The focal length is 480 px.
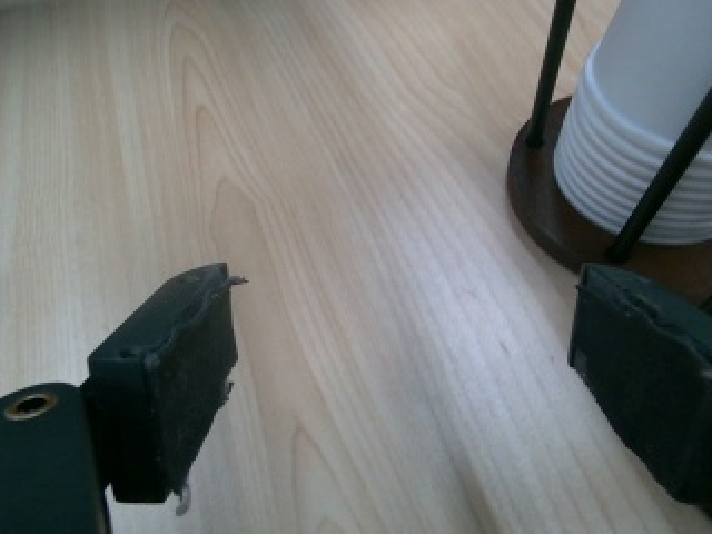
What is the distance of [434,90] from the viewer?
10.03 inches

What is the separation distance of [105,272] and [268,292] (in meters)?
0.075

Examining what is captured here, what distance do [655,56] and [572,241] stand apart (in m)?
0.070

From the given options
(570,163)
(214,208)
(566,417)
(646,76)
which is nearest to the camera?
(646,76)

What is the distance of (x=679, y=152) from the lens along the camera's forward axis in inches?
5.28

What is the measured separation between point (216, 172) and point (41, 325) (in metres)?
0.101

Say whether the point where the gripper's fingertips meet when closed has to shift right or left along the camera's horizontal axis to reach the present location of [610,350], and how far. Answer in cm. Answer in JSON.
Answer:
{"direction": "right", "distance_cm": 3.6}

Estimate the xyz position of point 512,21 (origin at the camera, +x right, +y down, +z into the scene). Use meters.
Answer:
(0.092, -0.144, 0.280)

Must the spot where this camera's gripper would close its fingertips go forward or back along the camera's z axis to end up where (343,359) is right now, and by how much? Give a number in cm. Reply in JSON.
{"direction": "forward", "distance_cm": 6.8}

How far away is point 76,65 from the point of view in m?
0.297

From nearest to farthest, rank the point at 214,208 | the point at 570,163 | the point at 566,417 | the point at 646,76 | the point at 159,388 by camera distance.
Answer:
the point at 159,388 → the point at 646,76 → the point at 566,417 → the point at 570,163 → the point at 214,208

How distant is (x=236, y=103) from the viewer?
26.4cm

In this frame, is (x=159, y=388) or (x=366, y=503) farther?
(x=366, y=503)

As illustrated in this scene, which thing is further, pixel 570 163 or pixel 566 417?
pixel 570 163

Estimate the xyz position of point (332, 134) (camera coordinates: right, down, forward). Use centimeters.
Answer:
(-1.2, -6.7, 24.4)

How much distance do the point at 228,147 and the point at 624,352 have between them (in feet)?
0.695

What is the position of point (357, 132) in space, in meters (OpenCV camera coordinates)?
(0.001, -0.068, 0.243)

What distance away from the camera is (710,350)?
65 millimetres

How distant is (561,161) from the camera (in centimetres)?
19.3

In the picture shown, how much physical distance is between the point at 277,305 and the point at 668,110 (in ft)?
0.488

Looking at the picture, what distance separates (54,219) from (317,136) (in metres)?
0.133

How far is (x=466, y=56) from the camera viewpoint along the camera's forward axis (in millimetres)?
267

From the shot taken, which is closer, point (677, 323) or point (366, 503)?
point (677, 323)

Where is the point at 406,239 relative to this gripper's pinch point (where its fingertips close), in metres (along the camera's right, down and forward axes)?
(0.011, -0.020, 0.094)

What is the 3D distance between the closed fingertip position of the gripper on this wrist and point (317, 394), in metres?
0.077

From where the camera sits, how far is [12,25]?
32.9 cm

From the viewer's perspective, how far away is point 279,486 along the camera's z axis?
0.523ft
